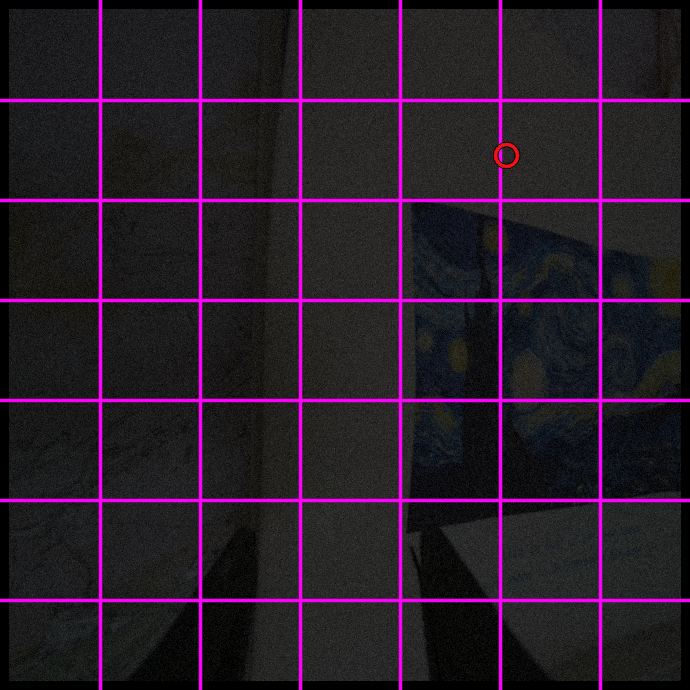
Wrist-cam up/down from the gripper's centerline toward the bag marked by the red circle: Up.
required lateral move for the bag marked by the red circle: Right.
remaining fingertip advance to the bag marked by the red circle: 16.0 cm.
